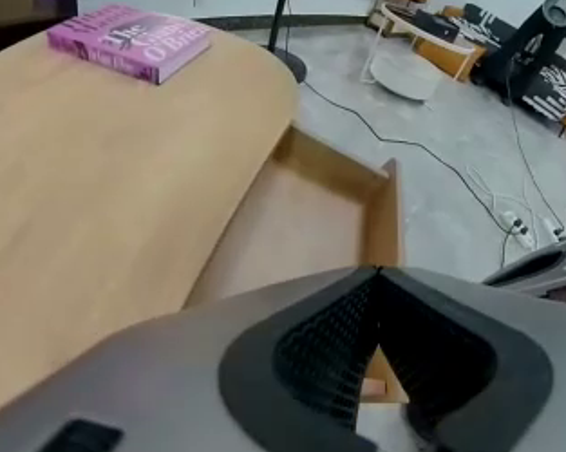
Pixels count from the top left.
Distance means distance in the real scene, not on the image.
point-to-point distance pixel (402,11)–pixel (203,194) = 1426 mm.
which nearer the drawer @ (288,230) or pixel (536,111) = The drawer @ (288,230).
